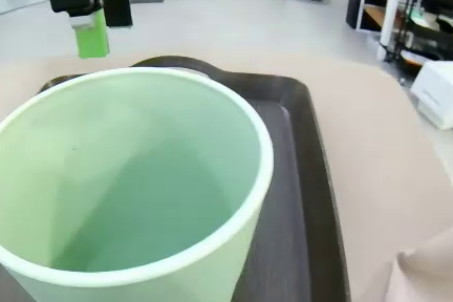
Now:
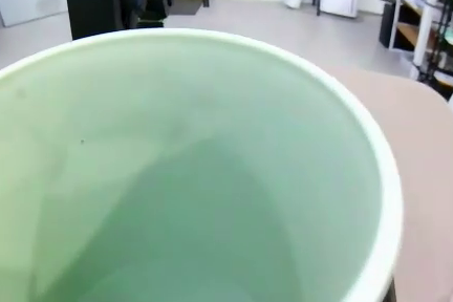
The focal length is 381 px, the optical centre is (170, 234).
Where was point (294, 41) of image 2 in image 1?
[261, 25]
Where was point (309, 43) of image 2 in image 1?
[277, 27]
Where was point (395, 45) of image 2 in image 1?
[362, 26]
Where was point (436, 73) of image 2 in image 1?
[403, 53]
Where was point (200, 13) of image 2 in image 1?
[168, 0]
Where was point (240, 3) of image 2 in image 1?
out of view
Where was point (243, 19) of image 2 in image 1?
[211, 5]
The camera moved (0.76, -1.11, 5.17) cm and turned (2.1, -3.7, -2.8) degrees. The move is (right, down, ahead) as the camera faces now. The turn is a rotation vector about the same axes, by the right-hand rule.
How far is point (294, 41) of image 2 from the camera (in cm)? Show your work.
In image 1: (261, 25)
Lens distortion: too large to triangulate
Depth ≈ 236.7 cm
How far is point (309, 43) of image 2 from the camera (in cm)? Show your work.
In image 1: (277, 27)
Lens distortion: too large to triangulate
Depth ≈ 232.8 cm
